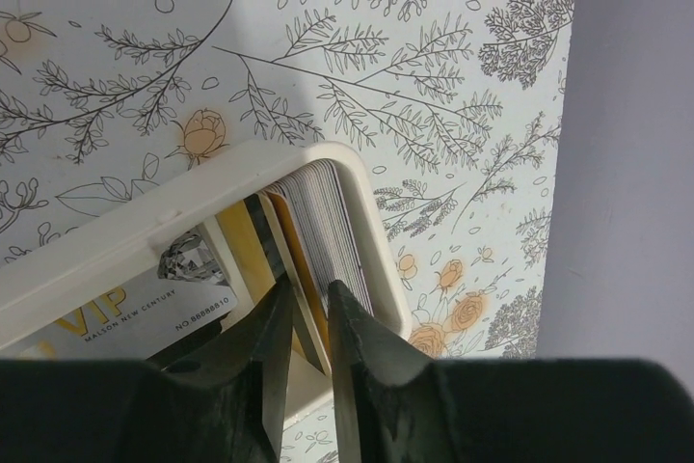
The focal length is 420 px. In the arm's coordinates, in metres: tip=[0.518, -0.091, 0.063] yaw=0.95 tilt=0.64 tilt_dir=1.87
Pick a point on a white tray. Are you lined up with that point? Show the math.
White tray: pixel (11, 303)
Spot straight below the gripper: (309, 287)
Gap right in the picture ≈ -0.088 m
Gap up in the picture ≈ 0.015 m, after correcting for the viewing angle (in raw pixels, the point is below the landing spot)
Picture right, in the arm's axes = (cos(yaw), sin(yaw)) = (cos(0.95), sin(0.95)) = (0.582, 0.813)
Picture up, in the arm's axes = (-sin(yaw), cos(yaw)) = (-0.813, 0.582)
Move = gap right × picture right + gap up × picture up = -0.088 × (0.582, 0.813) + 0.015 × (-0.813, 0.582) = (-0.063, -0.063) m
Goal = tip + move = (0.518, -0.091) + (-0.063, -0.063) = (0.455, -0.154) m
Length of the move = √((-0.063)² + (-0.063)²) = 0.089 m
Lined up (within 0.02 m)? 0.089 ≥ 0.02, so no
